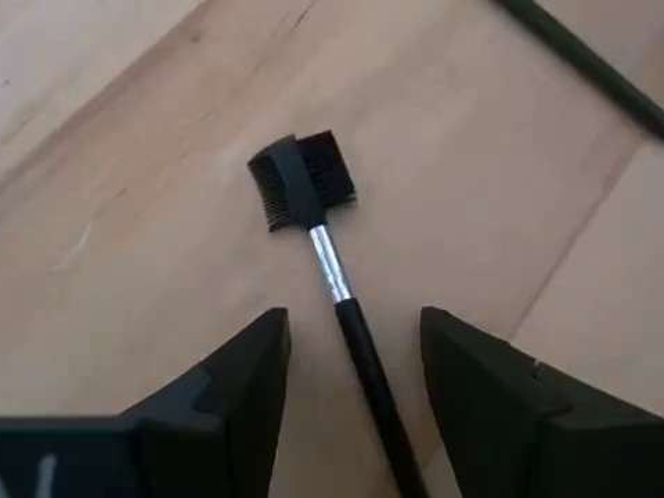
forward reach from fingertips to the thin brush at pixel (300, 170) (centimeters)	2
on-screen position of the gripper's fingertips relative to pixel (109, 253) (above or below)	below
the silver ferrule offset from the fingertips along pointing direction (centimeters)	1
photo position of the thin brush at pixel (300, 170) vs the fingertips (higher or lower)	higher
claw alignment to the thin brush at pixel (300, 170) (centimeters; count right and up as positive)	[-1, +4]
